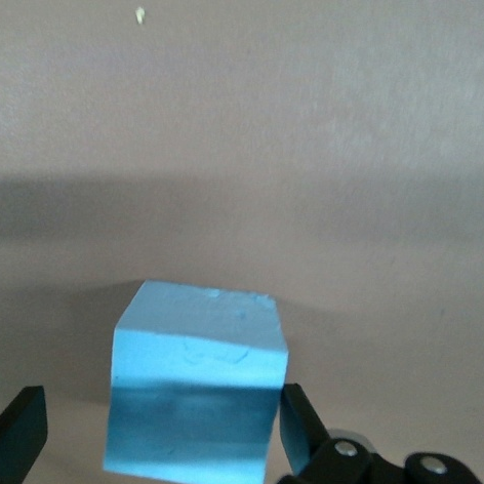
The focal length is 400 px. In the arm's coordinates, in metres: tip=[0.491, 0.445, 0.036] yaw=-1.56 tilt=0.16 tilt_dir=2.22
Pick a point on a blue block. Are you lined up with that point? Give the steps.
Blue block: at (197, 395)
Spot straight below the gripper: (163, 392)
Error right in the image ≈ 0.017 m
Error up in the image ≈ 0.016 m
Image right, in the arm's axes = (cos(yaw), sin(yaw)) = (cos(-1.56), sin(-1.56)) = (0.011, -1.000)
Image up, in the arm's axes = (-sin(yaw), cos(yaw)) = (1.000, 0.011)
Move = error right × image right + error up × image up = 0.017 × (0.011, -1.000) + 0.016 × (1.000, 0.011) = (0.016, -0.017) m
New position = tip + move = (0.491, 0.445) + (0.016, -0.017) = (0.507, 0.428) m
Length of the move = √(0.016² + (-0.017)²) = 0.023 m
Lined up (within 0.02 m)? 0.023 ≥ 0.02, so no
